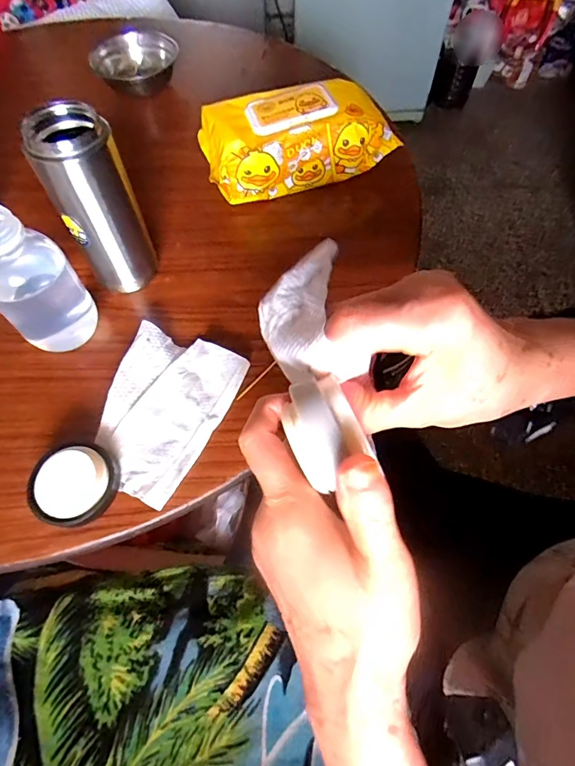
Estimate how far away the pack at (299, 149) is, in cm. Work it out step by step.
Edges: (206, 160), (383, 115)
Actual span ≈ 21.6 cm
Span in pixels = √((383 − 206)² + (160 − 115)²) = 183 px
Focal length ≈ 430 px
Depth = focal length × actual span / span in pixels = 430 × 21.6 / 183 = 50.8 cm
